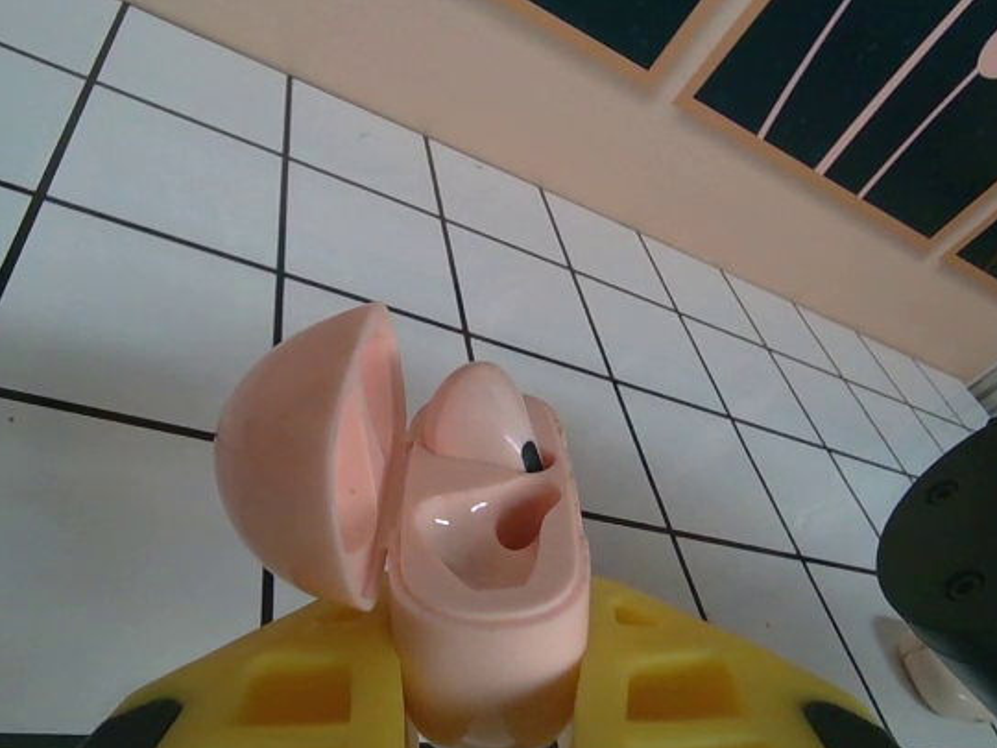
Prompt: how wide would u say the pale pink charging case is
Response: About 4.6 cm

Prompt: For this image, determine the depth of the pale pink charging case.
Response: About 6.5 cm

